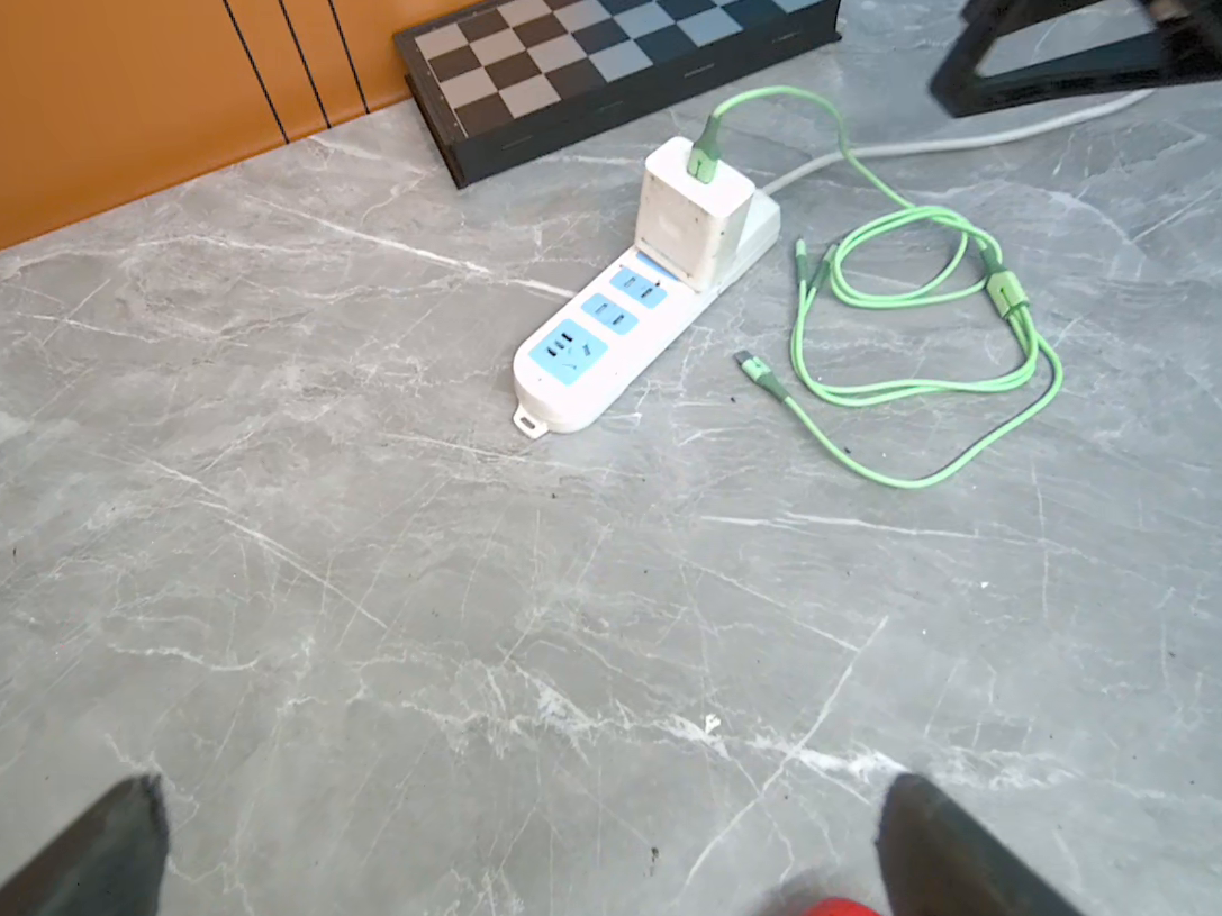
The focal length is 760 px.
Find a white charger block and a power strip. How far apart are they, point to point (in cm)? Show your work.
White charger block: pixel (694, 212), depth ≈ 38.6 cm
Power strip: pixel (588, 353), depth ≈ 40.8 cm
Gap in the image plane ≈ 8.4 cm
Depth gap = 40.8 − 38.6 = 2.2 cm
Distance = √(gap in the image plane² + depth gap²) = √(8.4² + 2.2²) = 8.7 cm
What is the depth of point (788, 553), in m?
0.36
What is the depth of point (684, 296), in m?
0.42
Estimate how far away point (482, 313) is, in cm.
47.7
